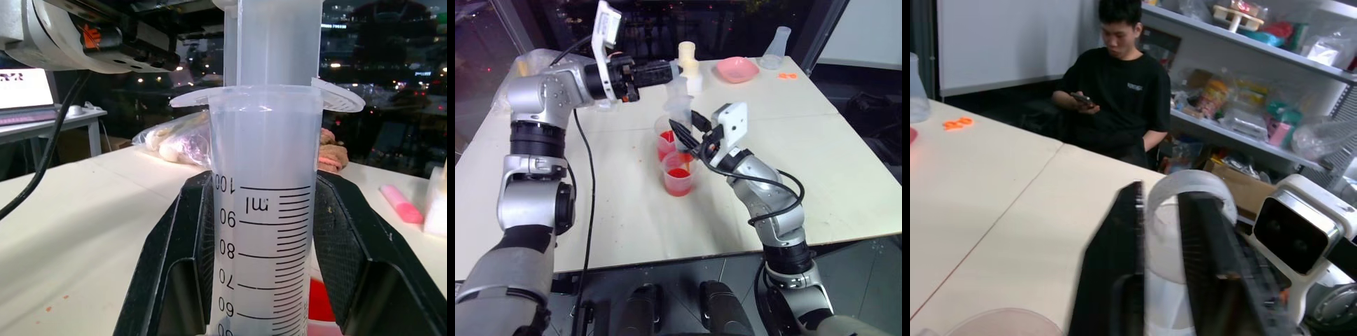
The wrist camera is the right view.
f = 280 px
the depth at the point at column 989, row 239?
=> The point at column 989, row 239 lies at roughly 15.0 inches from the camera.
Please verify whether the lens is less than 2 inches from the point at column 1137, row 189. Return a boolean.
=> False
camera to the point at column 938, row 42 distance pls
=> Seen from the camera, the point at column 938, row 42 lies at a depth of 33.5 inches.
How do the point at column 1273, row 223 and the point at column 1163, row 106 compare, which is closer to the camera?
=> Between the point at column 1273, row 223 and the point at column 1163, row 106, the lens is nearest to the point at column 1273, row 223.
distance camera the point at column 1000, row 217
=> The point at column 1000, row 217 sits 16.6 inches from the camera.
At what distance from the camera does the point at column 1263, row 119 appear?
=> The camera sees the point at column 1263, row 119 at a depth of 62.4 inches.
